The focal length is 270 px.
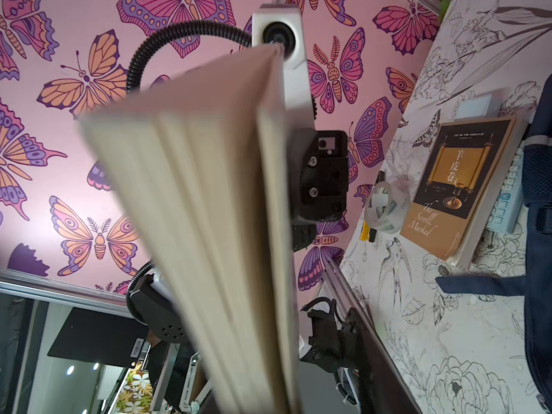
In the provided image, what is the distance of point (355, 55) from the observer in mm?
676

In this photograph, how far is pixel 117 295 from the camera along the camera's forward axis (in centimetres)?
81.3

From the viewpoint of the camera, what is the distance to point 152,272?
1.272 ft

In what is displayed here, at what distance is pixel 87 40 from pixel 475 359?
3.039ft

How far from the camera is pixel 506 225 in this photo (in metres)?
0.321

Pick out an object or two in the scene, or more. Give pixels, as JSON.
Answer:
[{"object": "clear tape roll", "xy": [383, 208]}]

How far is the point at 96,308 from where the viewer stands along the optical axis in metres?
0.783

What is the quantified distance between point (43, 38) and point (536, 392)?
3.349 feet

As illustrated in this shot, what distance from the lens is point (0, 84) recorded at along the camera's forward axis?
0.657 meters

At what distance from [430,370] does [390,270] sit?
0.187m

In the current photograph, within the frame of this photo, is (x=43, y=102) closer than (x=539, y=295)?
No

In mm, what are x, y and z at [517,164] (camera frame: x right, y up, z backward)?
(329, 54, -326)

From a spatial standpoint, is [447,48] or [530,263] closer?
[530,263]

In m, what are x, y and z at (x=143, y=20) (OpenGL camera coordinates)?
(-0.296, 0.399, -0.634)

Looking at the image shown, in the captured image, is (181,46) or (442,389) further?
(181,46)

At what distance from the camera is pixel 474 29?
48.6 centimetres

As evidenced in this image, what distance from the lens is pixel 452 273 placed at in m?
0.398

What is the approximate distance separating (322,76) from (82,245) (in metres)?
0.757
